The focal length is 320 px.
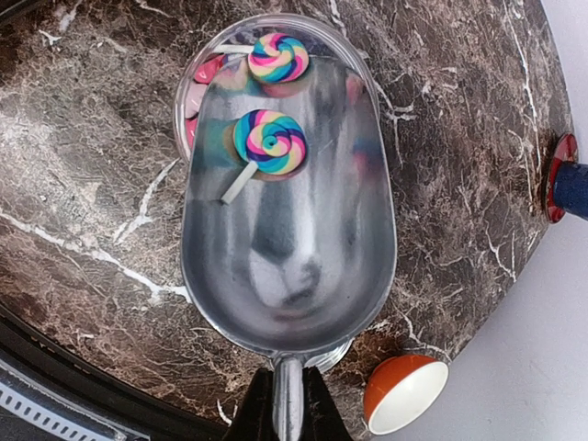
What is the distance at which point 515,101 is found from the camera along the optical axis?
0.991 ft

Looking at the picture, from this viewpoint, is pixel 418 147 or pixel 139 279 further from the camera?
pixel 418 147

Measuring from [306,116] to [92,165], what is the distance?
0.472 ft

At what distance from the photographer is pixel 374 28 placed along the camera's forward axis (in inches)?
8.40

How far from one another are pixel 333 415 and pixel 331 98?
11.2 centimetres

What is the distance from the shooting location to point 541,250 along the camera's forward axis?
44.2 cm

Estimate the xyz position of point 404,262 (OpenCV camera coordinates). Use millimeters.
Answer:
(121, 42, 301)

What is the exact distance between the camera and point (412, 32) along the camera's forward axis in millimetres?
226

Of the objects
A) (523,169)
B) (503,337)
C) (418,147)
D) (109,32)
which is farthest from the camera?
(503,337)

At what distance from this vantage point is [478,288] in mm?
379

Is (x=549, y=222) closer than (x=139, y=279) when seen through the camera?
No

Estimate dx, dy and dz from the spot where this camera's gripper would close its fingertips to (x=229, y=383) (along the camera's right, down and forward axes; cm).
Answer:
(-5.4, 10.3, 17.6)

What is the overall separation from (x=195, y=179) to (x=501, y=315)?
548 millimetres

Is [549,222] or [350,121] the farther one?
[549,222]

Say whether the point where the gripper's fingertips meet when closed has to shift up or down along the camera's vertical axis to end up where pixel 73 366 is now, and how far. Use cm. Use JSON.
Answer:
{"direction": "down", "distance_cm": 7.4}

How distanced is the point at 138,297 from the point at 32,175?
117mm

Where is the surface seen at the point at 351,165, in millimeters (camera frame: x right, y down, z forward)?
(25, -21, 116)

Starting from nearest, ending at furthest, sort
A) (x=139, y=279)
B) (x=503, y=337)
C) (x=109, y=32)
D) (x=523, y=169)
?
(x=109, y=32) → (x=139, y=279) → (x=523, y=169) → (x=503, y=337)

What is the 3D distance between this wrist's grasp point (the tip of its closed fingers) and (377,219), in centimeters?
6.3

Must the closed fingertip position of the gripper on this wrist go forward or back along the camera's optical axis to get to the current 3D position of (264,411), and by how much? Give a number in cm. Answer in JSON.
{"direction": "back", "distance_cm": 2.5}

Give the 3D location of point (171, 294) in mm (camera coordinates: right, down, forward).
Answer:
(-86, 55, 223)

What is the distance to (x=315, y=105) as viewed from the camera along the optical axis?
0.12m

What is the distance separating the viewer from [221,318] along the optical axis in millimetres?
91

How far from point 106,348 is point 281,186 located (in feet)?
0.69

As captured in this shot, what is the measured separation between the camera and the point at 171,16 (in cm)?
16.3

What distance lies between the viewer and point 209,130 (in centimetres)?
10.9

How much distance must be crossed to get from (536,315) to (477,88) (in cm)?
40.9
